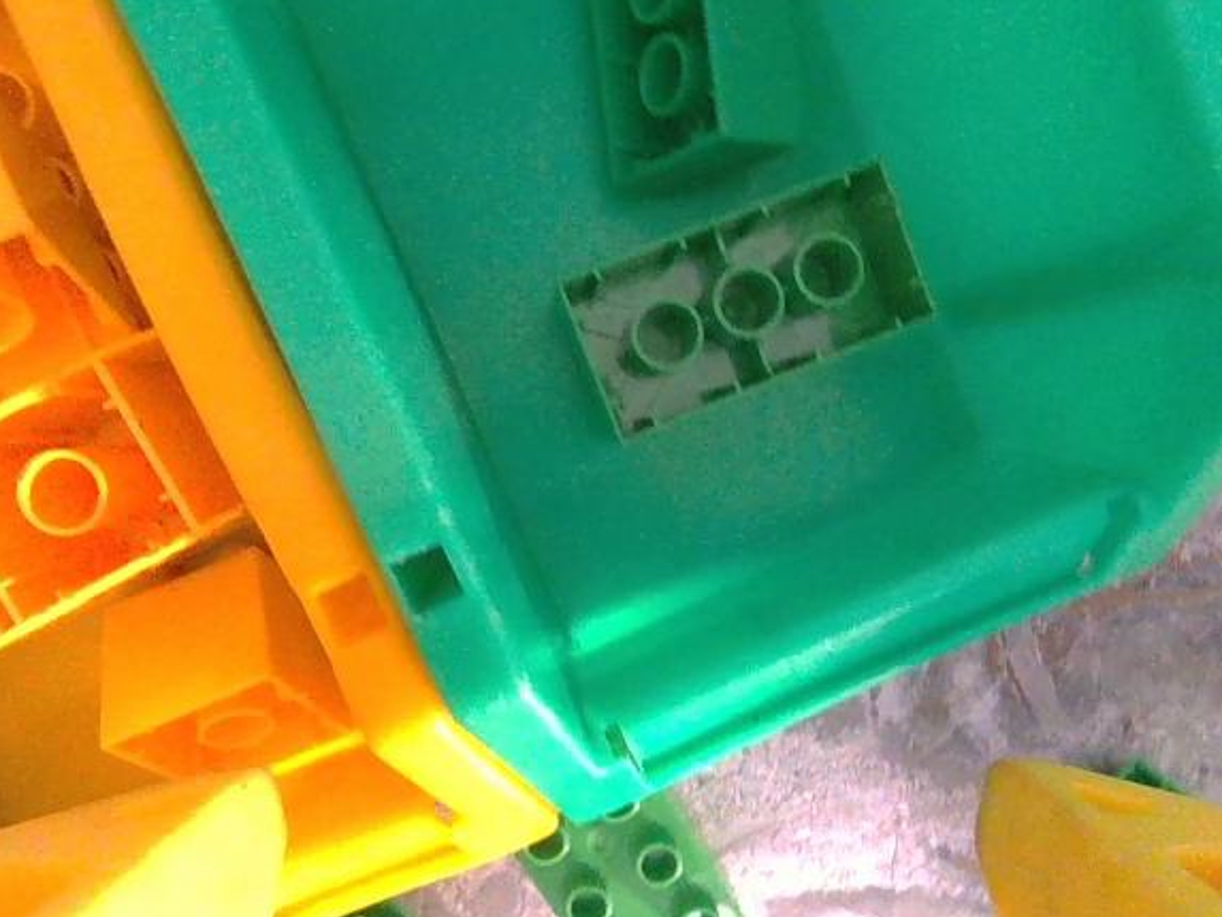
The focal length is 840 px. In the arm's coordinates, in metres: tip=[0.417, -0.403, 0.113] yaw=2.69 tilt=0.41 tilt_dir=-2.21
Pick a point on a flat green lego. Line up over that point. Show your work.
Flat green lego: pixel (632, 890)
Spot straight below the gripper: (607, 703)
Error right in the image ≈ 0.007 m
Error up in the image ≈ -0.047 m
Image right, in the arm's axes = (cos(yaw), sin(yaw)) = (cos(2.69), sin(2.69)) = (-0.900, 0.436)
Image up, in the arm's axes = (-sin(yaw), cos(yaw)) = (-0.436, -0.900)
Move = error right * image right + error up * image up = 0.007 * (-0.900, 0.436) + (-0.047) * (-0.436, -0.900) = (0.014, 0.045) m
New position = tip + move = (0.417, -0.403) + (0.014, 0.045) = (0.431, -0.358) m
Distance to move = sqrt(0.014^2 + 0.045^2) = 0.047 m
Lined up before moving (within 0.02 m)? 0.047 >= 0.02, so no
